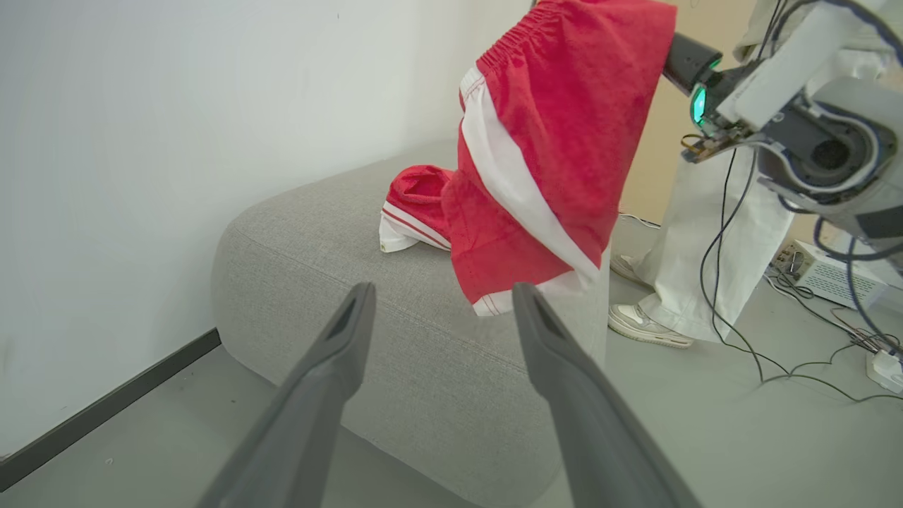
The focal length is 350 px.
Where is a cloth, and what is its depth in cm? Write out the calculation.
Position in the image: (559, 85)
Edge pixels: (461, 125), (626, 176)
Span in the image = sqrt((626 - 461)^2 + (176 - 125)^2) = 173 px
Actual span: about 10.9 cm
Depth = focal length * actual span / span in the image = 350 * 10.9 / 173 = 22.1 cm
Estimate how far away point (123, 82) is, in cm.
37.3
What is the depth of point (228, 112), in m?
0.51
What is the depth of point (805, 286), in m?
1.34
